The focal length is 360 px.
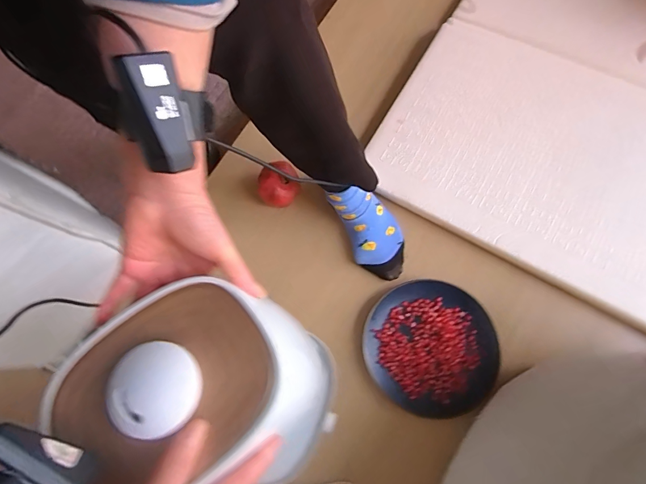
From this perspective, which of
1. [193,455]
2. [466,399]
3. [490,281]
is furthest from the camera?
[490,281]

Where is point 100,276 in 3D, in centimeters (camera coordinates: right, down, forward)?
(-31.5, 4.9, 51.7)

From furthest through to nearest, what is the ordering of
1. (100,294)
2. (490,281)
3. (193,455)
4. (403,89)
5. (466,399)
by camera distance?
1. (403,89)
2. (490,281)
3. (466,399)
4. (100,294)
5. (193,455)

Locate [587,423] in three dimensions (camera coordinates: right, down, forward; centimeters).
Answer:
(37.7, 25.8, 51.9)

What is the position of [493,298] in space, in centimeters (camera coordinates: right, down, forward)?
(29.3, 9.7, 62.6)

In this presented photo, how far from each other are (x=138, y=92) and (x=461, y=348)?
55.7 centimetres

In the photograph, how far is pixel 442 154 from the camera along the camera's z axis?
2.174 feet

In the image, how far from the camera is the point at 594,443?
50.8 cm

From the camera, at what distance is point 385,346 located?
59.2 centimetres

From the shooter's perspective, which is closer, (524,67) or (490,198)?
(490,198)

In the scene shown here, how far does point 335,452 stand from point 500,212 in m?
0.475

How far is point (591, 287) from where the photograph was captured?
22.94 inches

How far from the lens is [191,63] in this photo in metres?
0.253

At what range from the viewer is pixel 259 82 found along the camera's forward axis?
1.101 feet

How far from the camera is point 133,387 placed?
0.257 m

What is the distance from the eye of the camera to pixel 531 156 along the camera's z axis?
0.653 m

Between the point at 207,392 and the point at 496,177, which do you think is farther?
the point at 496,177

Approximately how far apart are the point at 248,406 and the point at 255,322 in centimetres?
5.9

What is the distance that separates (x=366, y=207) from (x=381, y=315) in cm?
18.3

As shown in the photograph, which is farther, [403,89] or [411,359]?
[403,89]

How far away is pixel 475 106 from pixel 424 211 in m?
0.237

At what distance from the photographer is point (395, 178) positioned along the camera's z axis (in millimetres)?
652

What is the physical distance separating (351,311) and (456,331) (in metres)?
0.173
